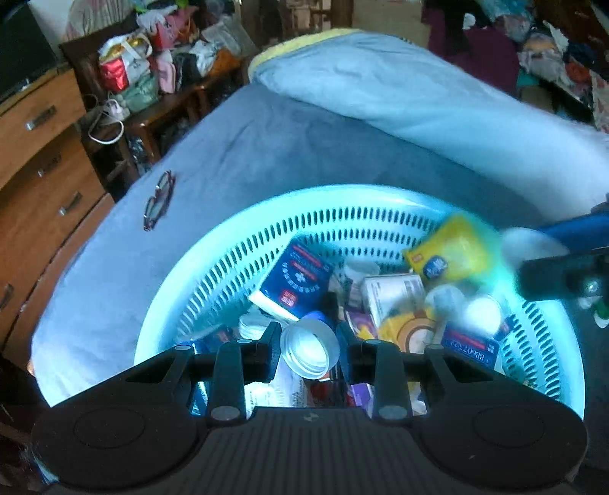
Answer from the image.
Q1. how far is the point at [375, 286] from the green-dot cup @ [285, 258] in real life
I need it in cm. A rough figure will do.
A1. Green-dot cup not found

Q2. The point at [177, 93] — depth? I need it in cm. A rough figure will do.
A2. 120 cm

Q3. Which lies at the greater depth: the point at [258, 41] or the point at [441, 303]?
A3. The point at [258, 41]

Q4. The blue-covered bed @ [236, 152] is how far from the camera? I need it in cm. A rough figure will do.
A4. 56 cm

